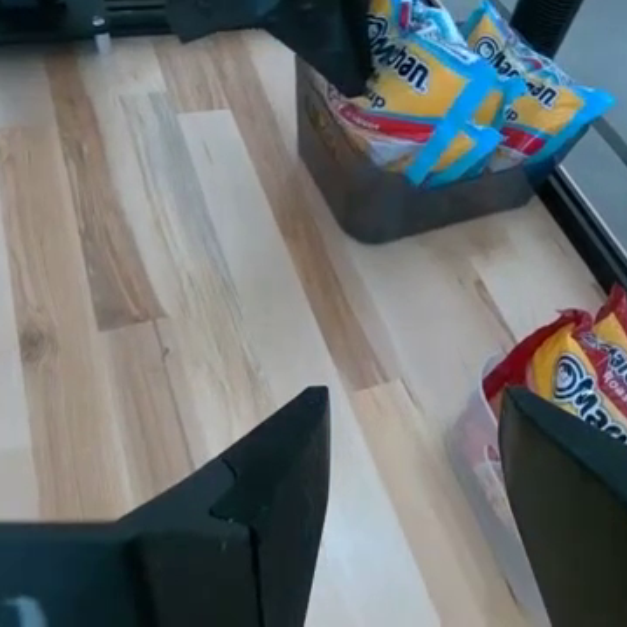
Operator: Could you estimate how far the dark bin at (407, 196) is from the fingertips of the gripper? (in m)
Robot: About 0.292 meters.
